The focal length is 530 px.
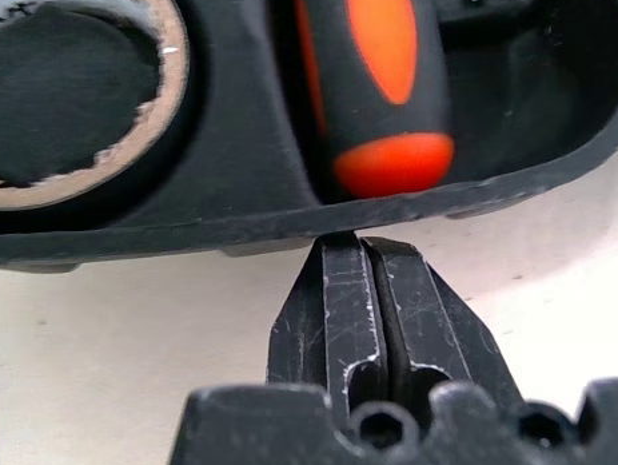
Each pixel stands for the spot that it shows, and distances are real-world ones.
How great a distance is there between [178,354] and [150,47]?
63 mm

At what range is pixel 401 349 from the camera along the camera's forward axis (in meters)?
0.06

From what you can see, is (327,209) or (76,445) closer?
(327,209)

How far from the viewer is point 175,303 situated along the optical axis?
4.64 inches

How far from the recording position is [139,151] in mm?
87

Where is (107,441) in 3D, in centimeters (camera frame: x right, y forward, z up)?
(-4.2, 11.2, -4.4)

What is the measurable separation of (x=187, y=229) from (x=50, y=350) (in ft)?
0.20

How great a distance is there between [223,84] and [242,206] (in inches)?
0.89

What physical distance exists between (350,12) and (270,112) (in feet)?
0.07

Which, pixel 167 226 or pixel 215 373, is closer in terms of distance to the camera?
pixel 167 226

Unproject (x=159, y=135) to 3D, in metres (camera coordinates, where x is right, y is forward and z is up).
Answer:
(-0.024, 0.088, 0.016)

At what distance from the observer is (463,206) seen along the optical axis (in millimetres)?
82

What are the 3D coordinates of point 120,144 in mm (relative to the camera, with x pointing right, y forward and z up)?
(-30, 88, 14)

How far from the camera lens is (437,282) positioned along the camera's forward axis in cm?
8.0

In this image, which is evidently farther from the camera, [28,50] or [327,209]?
[28,50]

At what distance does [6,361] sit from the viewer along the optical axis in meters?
0.12

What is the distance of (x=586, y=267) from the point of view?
119 millimetres

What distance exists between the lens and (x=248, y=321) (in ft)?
0.38

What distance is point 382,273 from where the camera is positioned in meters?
0.08

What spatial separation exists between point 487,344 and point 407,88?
45 millimetres

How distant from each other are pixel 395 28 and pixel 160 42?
0.04m
